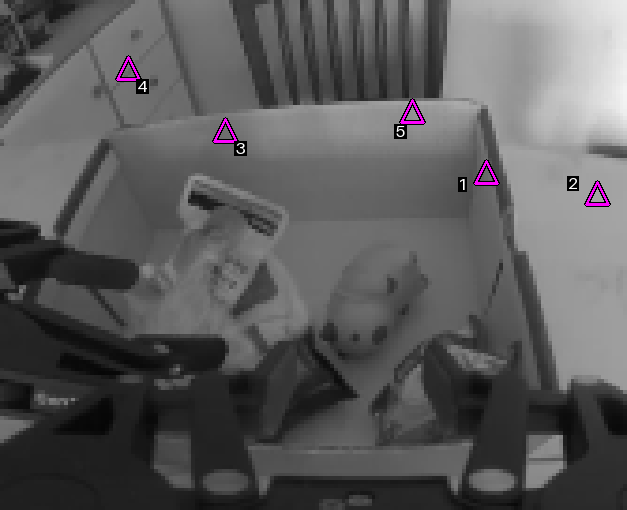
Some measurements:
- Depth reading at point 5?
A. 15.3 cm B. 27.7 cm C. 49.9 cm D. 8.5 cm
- B. 27.7 cm
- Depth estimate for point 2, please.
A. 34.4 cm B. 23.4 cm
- A. 34.4 cm
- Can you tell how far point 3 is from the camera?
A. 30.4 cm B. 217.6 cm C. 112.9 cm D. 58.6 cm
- A. 30.4 cm
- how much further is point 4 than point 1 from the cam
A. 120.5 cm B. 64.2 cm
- B. 64.2 cm
